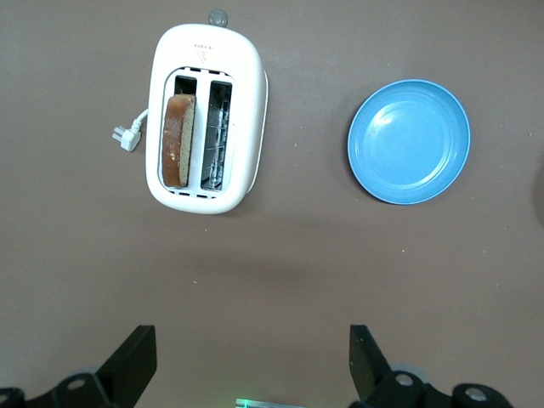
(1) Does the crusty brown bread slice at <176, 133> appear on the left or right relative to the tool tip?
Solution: Left
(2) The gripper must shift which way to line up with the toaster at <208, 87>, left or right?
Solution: Left
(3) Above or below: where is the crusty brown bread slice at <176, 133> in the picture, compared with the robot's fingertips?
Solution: Above
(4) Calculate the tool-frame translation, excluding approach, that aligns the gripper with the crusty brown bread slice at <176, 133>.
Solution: Left 9.2 cm, then up 12.2 cm
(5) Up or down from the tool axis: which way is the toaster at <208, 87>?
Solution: Up
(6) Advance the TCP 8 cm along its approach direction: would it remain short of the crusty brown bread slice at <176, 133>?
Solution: Yes
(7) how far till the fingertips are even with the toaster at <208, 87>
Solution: 23.7 cm
